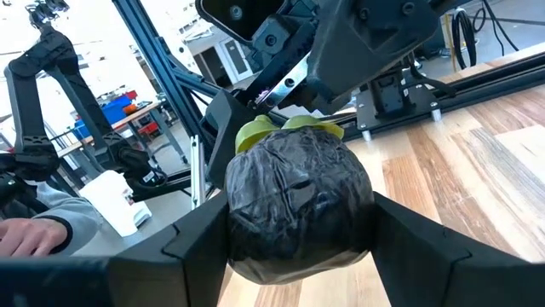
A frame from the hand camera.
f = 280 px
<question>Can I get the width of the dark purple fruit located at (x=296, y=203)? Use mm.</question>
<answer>44 millimeters.</answer>
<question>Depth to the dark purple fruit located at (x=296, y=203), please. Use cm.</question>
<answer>7.7 centimeters.</answer>
